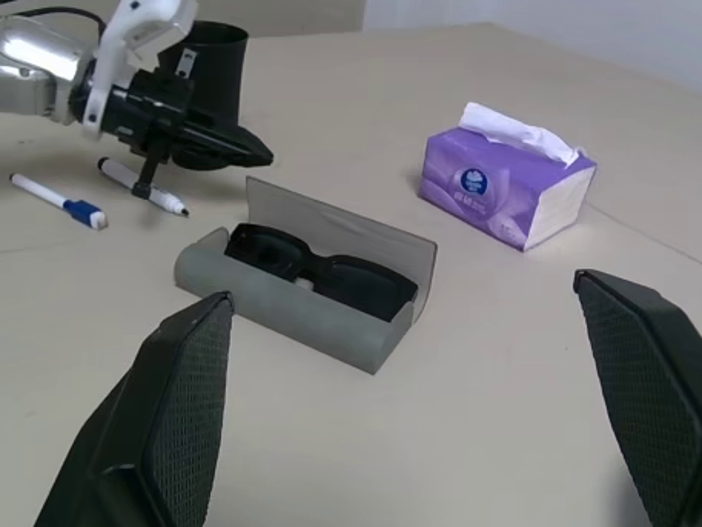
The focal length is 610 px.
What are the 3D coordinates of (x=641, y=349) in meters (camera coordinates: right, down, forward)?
(0.048, 0.014, 0.097)

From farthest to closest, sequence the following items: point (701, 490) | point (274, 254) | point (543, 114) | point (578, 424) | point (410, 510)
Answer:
point (543, 114) > point (274, 254) > point (578, 424) > point (410, 510) > point (701, 490)

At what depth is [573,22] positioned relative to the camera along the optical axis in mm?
1236

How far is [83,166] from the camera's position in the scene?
1.805ft

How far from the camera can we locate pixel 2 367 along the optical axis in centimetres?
34.3

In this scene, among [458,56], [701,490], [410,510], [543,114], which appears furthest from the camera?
[458,56]

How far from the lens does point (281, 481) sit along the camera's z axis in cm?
29.9

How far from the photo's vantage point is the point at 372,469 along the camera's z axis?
0.311m

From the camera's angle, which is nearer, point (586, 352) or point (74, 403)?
point (74, 403)

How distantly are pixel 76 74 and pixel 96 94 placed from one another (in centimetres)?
2.0

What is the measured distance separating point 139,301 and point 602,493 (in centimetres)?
30.5

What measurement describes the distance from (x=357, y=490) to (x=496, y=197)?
290 mm

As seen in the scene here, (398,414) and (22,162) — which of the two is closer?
(398,414)

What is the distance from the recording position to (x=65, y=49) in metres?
0.410

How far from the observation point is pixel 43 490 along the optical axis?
282 millimetres

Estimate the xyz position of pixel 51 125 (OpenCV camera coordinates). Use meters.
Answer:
(-0.304, -0.141, 0.616)

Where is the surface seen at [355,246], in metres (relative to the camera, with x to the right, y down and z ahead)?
(0.004, -0.012, 0.434)

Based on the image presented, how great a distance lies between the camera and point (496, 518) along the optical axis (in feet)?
0.961

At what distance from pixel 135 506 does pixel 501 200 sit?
1.490ft

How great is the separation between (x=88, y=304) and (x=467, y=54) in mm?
829

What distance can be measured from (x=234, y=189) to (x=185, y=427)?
46.4cm

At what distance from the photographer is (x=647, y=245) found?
1.774ft

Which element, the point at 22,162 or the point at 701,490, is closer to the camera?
the point at 701,490
